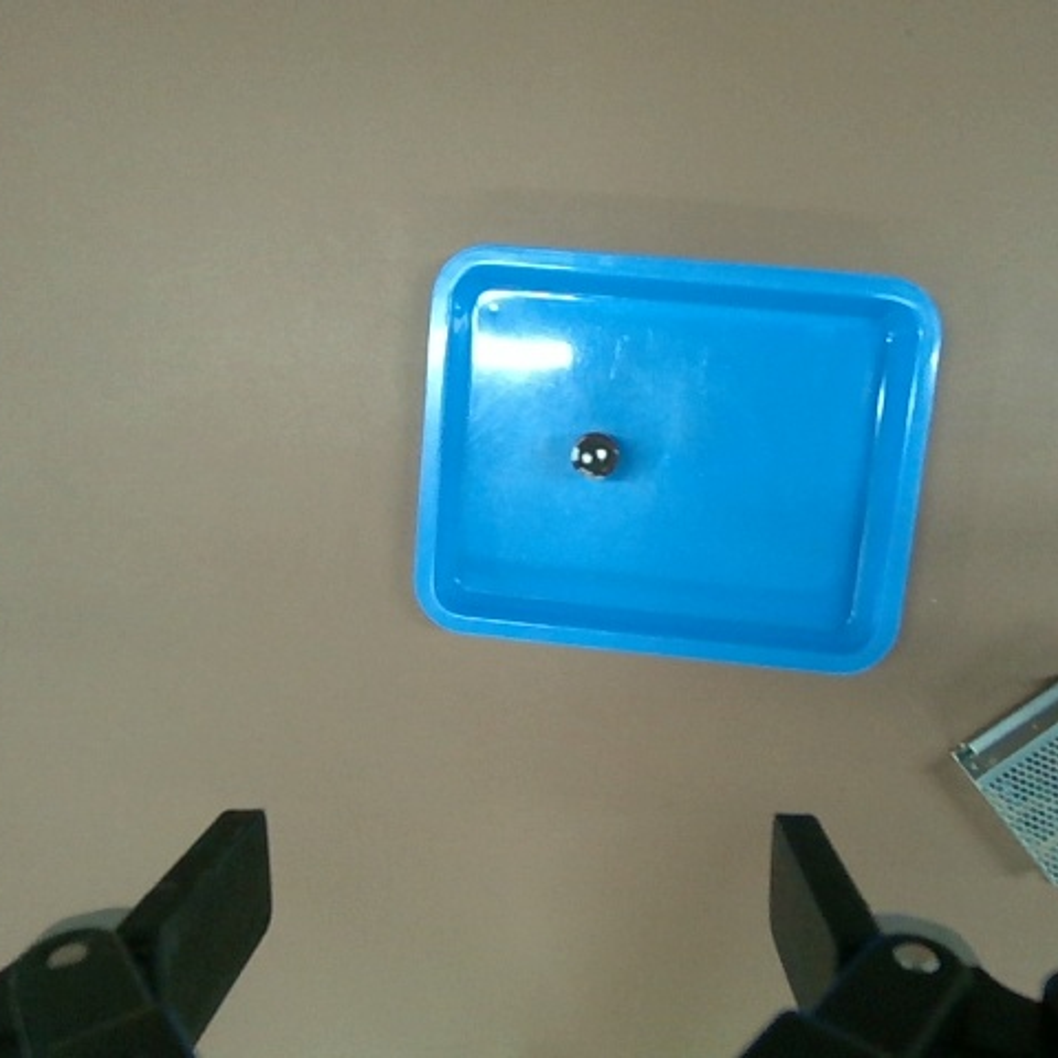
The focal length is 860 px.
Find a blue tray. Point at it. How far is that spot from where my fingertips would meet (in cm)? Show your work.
Where the fingertips would meet: at (519, 861), depth ≈ 16.4 cm
Blue tray: at (759, 395), depth ≈ 58.9 cm
Ahead = object depth − fingertip depth = 58.9 − 16.4 = 42.5 cm
Right of the fingertips ≈ 13.8 cm
Down from the fingertips ≈ -16.1 cm
Distance = √(ahead² + right² + down²) = √(42.5² + 13.8² + (-16.1)²) = 47.5 cm
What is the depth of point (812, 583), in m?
0.61
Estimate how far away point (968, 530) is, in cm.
59.4
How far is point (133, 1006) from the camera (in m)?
0.09
